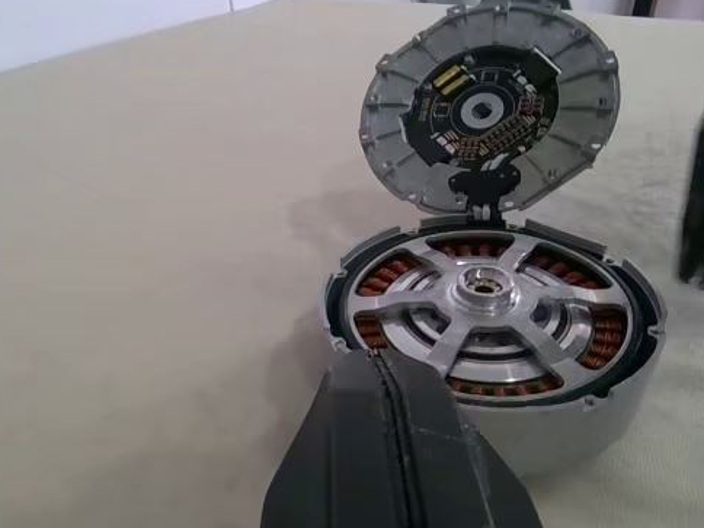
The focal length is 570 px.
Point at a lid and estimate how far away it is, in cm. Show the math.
Location: (493, 108)
Edge pixels: (431, 27), (550, 190)
Apparent size = √((550 - 431)² + (190 - 27)²) = 202 px
Real size ≈ 6.6 cm
Depth = focal length × real size / apparent size = 570 × 6.6 / 202 = 18.6 cm
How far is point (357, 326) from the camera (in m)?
0.165
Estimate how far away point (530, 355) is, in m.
0.152
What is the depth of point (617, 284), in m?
0.164
